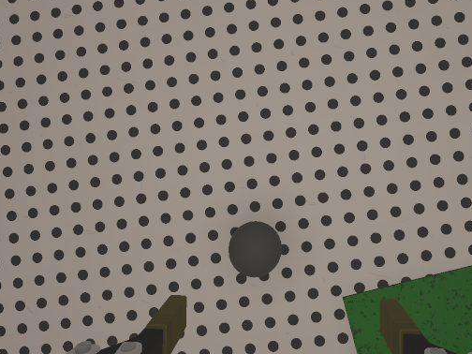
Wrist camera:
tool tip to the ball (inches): 3.5
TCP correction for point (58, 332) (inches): 7.9 left; 3.4 down
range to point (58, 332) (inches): 10.7
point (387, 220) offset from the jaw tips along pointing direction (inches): 4.9
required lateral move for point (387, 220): right
